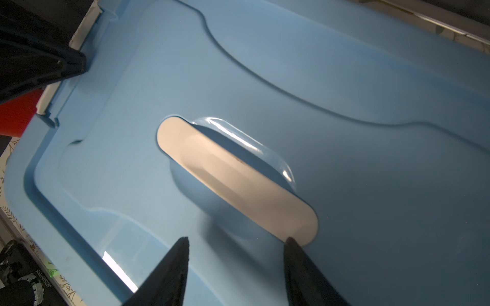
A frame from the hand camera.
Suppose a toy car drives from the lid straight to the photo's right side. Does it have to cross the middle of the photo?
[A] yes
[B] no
[B]
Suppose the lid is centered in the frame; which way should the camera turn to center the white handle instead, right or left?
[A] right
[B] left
[B]
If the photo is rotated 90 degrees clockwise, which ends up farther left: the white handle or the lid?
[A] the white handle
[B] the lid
[A]
